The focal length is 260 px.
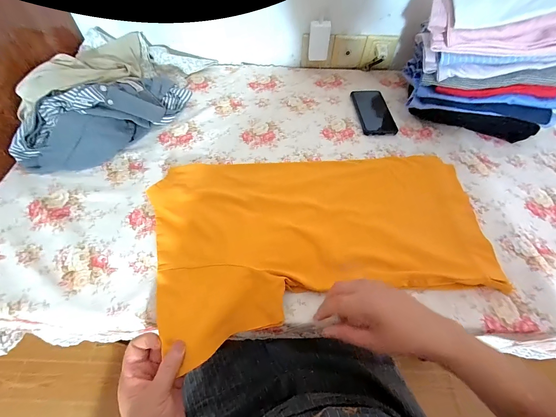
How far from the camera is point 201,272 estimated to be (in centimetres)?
38.0

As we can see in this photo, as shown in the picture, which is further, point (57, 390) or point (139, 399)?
point (57, 390)

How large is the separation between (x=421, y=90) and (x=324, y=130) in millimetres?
216

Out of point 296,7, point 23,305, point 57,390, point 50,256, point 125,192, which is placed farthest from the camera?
point 57,390

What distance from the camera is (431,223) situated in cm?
45.0

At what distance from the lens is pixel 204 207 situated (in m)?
0.443

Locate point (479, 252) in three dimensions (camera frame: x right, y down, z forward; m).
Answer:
(0.330, 0.072, 0.420)

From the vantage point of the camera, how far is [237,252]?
1.315 feet

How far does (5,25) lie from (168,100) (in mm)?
325

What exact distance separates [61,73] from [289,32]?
1.791ft

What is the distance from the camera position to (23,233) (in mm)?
434

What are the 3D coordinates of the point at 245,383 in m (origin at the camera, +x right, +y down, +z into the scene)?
(-0.067, 0.357, 0.524)

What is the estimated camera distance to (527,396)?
26.0 cm

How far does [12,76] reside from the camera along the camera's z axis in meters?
0.522

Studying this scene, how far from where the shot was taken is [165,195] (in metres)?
0.444

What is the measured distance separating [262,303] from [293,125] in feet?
1.319

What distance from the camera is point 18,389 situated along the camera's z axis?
0.915 m

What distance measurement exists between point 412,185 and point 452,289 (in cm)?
19.4

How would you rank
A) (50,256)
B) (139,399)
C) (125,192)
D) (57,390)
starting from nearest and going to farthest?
(139,399) < (50,256) < (125,192) < (57,390)

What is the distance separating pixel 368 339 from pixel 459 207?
0.326 m

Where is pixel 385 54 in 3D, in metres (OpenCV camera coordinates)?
(0.280, -0.403, 0.672)

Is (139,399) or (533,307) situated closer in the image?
(139,399)
